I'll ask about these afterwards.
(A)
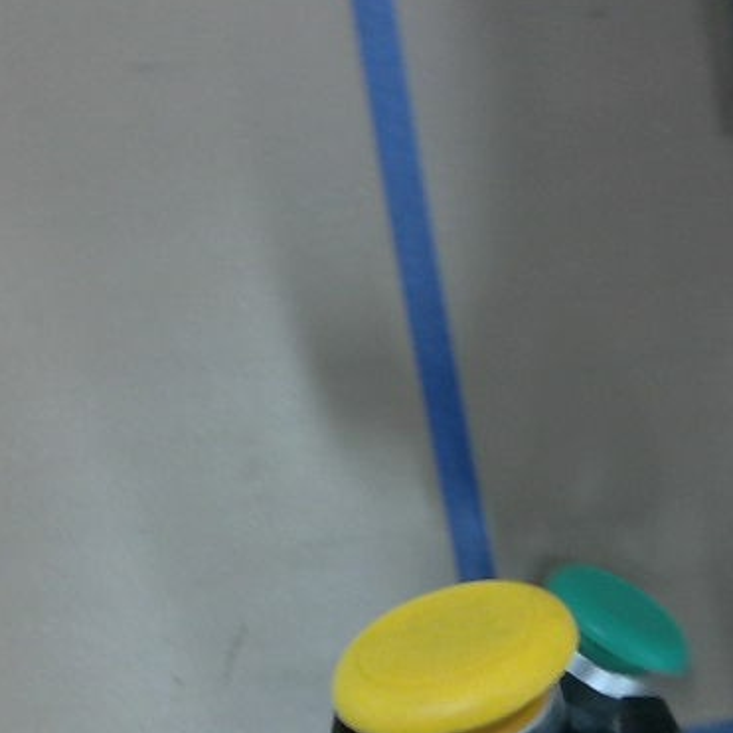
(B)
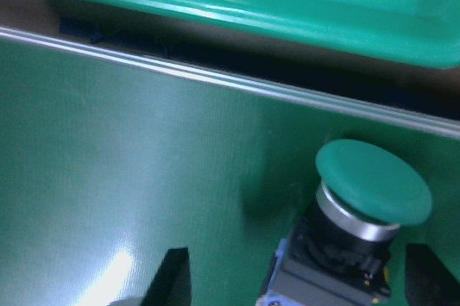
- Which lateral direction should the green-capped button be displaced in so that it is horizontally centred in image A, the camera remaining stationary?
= left
